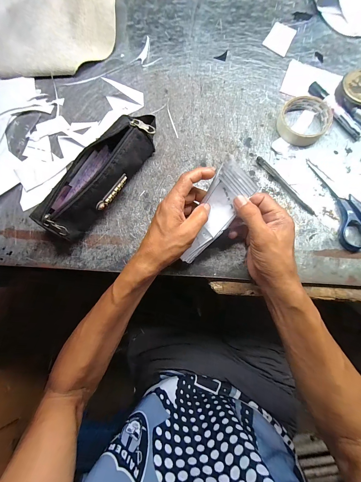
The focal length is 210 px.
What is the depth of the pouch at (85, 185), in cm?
33.8
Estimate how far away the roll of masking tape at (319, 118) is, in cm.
37.4
